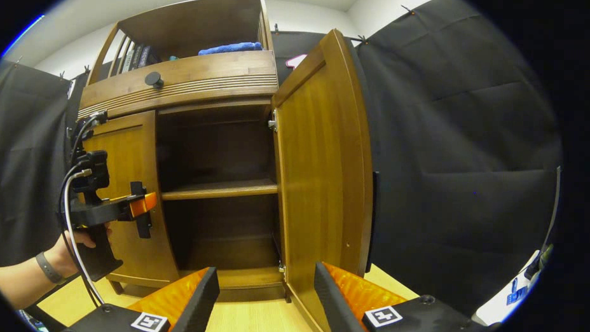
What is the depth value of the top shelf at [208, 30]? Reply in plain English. The top shelf at [208, 30] sits 611 mm from the camera.
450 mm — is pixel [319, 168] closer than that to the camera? yes
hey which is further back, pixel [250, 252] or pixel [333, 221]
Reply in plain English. Between pixel [250, 252] and pixel [333, 221], the object deeper in the scene is pixel [250, 252].
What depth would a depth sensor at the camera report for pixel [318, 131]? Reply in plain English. The camera sees pixel [318, 131] at a depth of 249 mm.
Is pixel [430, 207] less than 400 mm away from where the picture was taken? no
